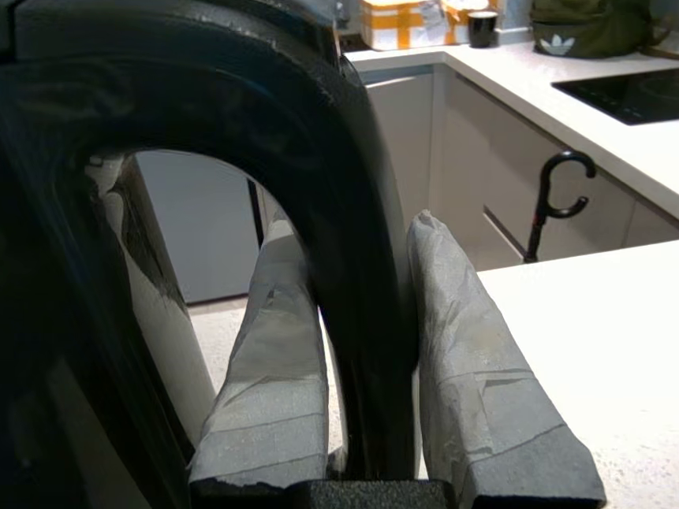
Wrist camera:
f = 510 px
- the spot at pixel (232, 229) depth (from camera): 164.3 centimetres.
- estimated depth of the spot at pixel (613, 337): 55.3 centimetres.
- the spot at pixel (662, 343) distance to camera: 54.2 centimetres.
- the spot at pixel (651, 11) vs the spot at pixel (651, 98) farther: The spot at pixel (651, 11).
